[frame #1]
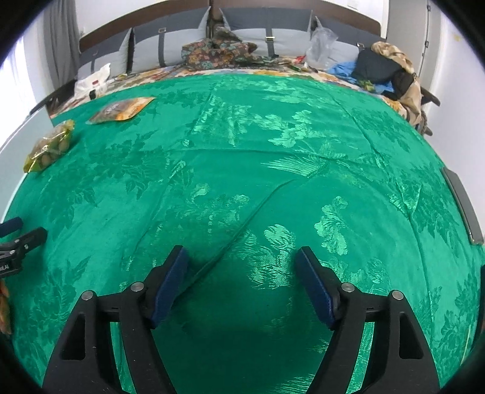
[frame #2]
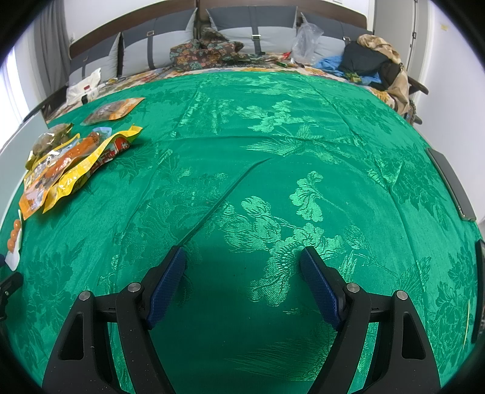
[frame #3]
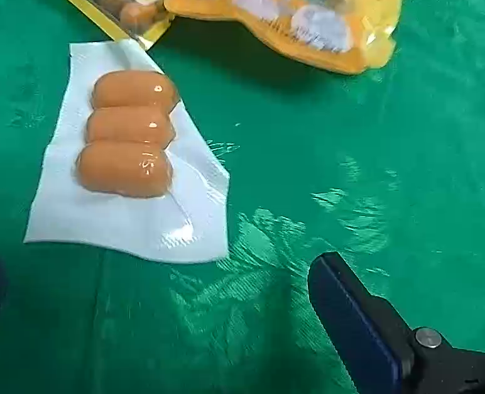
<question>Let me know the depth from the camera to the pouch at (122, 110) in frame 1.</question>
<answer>The camera is 27.5 centimetres from the pouch at (122, 110) in frame 1.</answer>
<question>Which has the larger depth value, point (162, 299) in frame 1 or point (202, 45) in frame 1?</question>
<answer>That's point (202, 45) in frame 1.</answer>
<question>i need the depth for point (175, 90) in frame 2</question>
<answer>I'd estimate 33.9 centimetres.</answer>
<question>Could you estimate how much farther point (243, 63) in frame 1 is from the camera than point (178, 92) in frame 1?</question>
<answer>My estimate is 38.6 centimetres.</answer>
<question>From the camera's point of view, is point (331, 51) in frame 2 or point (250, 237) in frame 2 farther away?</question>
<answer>The more distant is point (331, 51) in frame 2.</answer>
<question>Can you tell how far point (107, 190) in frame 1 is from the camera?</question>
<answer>About 16.0 centimetres.</answer>
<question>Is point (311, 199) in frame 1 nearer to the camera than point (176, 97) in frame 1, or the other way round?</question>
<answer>Point (311, 199) in frame 1.</answer>
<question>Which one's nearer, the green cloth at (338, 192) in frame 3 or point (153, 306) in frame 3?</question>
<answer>Point (153, 306) in frame 3 is in front.</answer>
